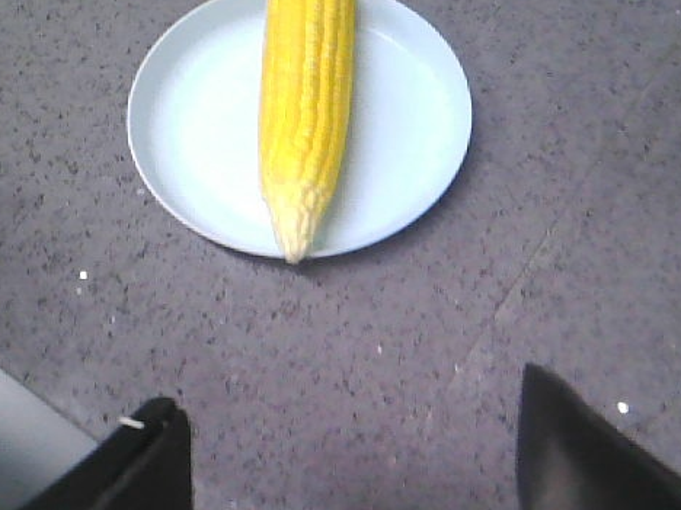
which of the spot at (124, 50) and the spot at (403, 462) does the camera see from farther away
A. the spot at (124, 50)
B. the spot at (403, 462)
A. the spot at (124, 50)

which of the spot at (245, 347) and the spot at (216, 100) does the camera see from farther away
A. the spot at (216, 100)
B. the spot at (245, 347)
A. the spot at (216, 100)

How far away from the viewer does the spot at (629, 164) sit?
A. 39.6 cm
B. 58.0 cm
A. 39.6 cm

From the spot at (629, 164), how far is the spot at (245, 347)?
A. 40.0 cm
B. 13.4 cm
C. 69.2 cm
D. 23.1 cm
D. 23.1 cm

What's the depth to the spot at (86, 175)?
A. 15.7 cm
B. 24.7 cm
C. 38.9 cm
C. 38.9 cm

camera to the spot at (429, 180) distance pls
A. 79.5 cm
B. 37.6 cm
B. 37.6 cm

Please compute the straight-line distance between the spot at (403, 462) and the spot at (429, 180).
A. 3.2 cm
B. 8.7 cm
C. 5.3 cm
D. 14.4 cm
D. 14.4 cm

